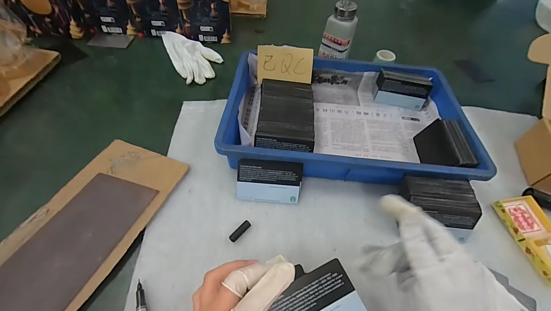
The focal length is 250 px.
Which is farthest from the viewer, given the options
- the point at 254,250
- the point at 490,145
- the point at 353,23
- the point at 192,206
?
the point at 353,23

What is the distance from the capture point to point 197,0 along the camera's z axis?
1.716 ft

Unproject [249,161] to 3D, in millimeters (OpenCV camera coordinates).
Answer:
(-34, 8, 340)

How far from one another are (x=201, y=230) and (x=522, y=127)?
1.912ft

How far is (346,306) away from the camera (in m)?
0.201

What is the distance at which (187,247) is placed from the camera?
31.1cm

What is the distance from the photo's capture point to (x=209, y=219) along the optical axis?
0.334 m

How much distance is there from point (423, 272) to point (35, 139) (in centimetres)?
52.8

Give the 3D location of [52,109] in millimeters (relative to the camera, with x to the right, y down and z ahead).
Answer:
(-382, -80, 435)

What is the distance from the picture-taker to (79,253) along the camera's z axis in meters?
0.290

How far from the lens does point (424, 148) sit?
407 millimetres

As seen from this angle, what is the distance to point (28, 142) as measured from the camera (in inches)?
14.97

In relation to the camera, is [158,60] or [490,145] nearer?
[490,145]

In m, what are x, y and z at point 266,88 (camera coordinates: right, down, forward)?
(-0.015, -0.111, 0.422)

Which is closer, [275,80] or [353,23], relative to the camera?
[275,80]

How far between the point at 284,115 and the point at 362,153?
0.141 m

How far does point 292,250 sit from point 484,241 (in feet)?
0.843

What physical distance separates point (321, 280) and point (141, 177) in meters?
0.281

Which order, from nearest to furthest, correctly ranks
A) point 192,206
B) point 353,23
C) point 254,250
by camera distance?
point 254,250 → point 192,206 → point 353,23

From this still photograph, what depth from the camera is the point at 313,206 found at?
0.355 m

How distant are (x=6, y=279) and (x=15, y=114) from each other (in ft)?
0.934

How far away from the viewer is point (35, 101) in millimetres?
444
